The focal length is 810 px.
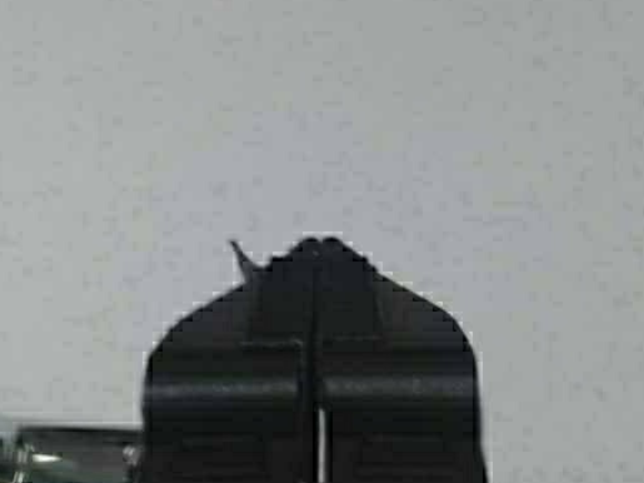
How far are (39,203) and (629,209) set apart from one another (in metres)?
0.325

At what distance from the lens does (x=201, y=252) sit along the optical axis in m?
0.432

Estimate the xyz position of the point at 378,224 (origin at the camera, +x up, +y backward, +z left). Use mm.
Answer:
(9, -431, -30)

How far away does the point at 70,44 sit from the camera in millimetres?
525

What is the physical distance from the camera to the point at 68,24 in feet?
1.758

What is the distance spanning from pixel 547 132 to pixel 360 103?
0.109 m

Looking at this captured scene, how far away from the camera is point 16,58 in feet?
1.717

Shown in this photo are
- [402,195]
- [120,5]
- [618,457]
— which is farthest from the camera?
[120,5]

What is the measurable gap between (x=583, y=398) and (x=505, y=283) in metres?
0.068

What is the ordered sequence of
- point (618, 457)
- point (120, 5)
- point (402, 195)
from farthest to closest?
point (120, 5) → point (402, 195) → point (618, 457)

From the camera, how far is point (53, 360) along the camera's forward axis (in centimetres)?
40.7

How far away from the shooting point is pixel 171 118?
0.483 metres

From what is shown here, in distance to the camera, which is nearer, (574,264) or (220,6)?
(574,264)

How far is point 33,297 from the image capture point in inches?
16.84

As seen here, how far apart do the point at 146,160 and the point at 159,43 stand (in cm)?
9.5

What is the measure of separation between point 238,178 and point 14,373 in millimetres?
154

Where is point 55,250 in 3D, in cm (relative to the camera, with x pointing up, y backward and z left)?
(-0.5, -44.2, 14.5)

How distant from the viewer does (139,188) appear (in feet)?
1.503

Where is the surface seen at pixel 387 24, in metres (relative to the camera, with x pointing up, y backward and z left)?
(0.139, -0.507, -0.041)

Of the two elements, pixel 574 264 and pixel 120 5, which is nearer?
pixel 574 264

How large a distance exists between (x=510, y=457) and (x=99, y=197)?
0.262m

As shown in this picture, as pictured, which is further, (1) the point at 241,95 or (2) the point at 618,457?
(1) the point at 241,95

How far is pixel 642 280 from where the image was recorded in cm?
39.8
